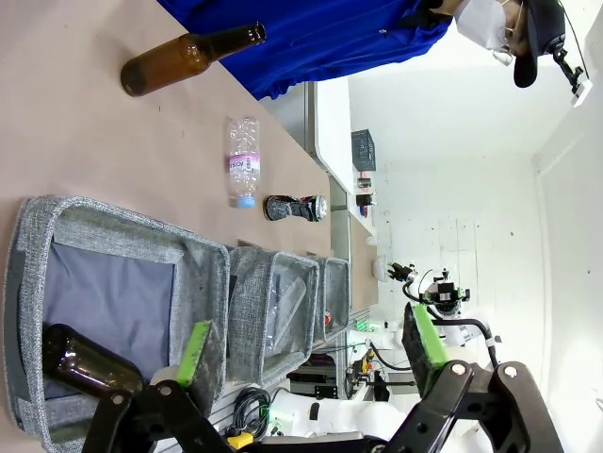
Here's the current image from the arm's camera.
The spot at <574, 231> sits 87.6 inches from the camera.
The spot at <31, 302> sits 7.8 inches from the camera.
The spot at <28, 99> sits 9.5 inches from the camera.
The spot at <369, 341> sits 81.6 inches from the camera.
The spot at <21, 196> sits 9.6 inches from the camera.
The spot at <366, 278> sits 96.2 inches from the camera.
